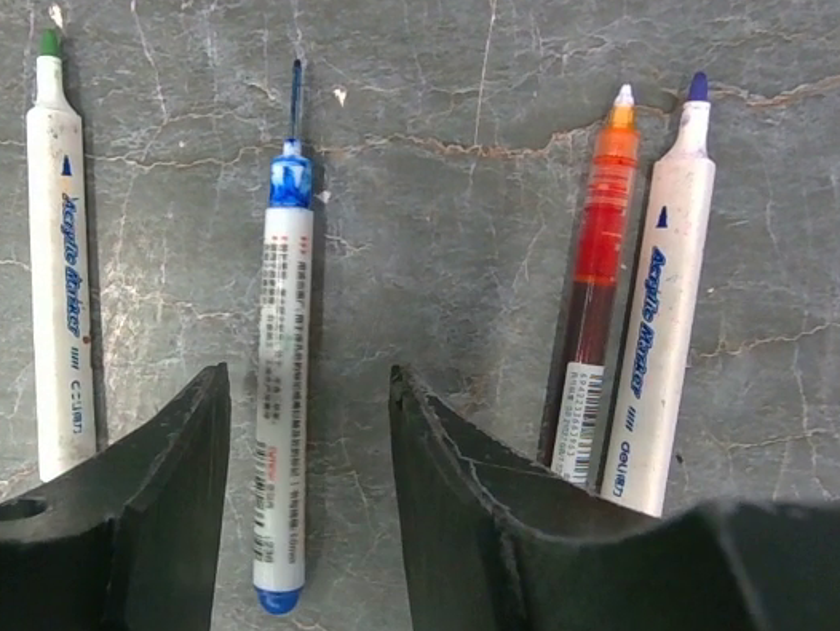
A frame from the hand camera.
**In this image, how far are the gripper's fingertips from the small blue pen cap seen at (277, 601)? Reply in plain English.**
The Euclidean distance from the gripper fingertips to the small blue pen cap seen at (277, 601) is 5.3 centimetres.

